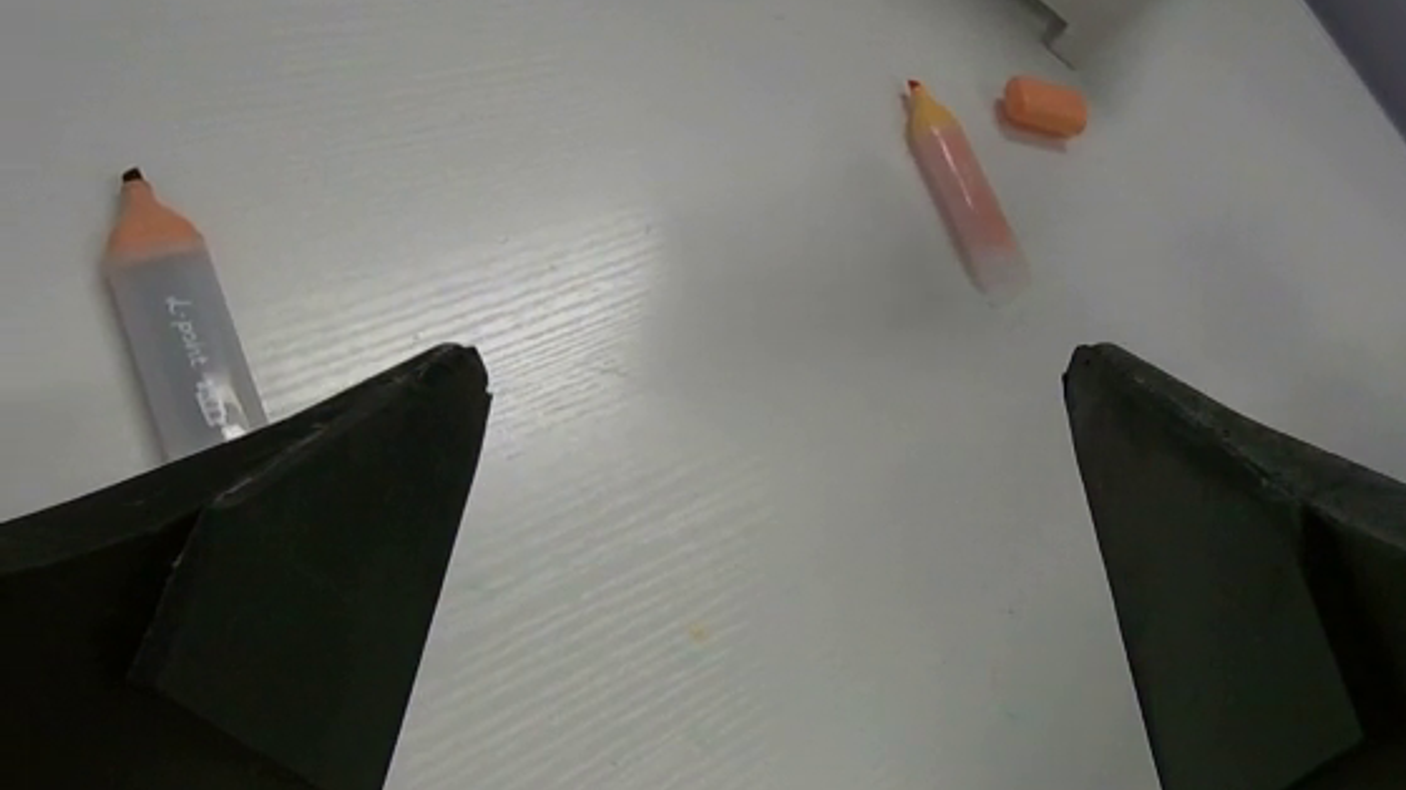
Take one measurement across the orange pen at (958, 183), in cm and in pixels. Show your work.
Real size ~ 10.2 cm
Edge pixels: (911, 84), (1010, 293)
Apparent size = sqrt((1010 - 911)**2 + (293 - 84)**2) = 231 px
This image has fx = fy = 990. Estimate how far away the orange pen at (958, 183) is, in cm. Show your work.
Distance from the camera = focal length * real size / apparent size = 990 * 10.2 / 231 = 43.7 cm
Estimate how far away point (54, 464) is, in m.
0.238
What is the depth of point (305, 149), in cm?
30.3
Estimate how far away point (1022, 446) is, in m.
0.378
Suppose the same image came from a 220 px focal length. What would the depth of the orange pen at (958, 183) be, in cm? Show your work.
Distance from the camera = focal length * real size / apparent size = 220 * 10.2 / 231 = 9.7 cm
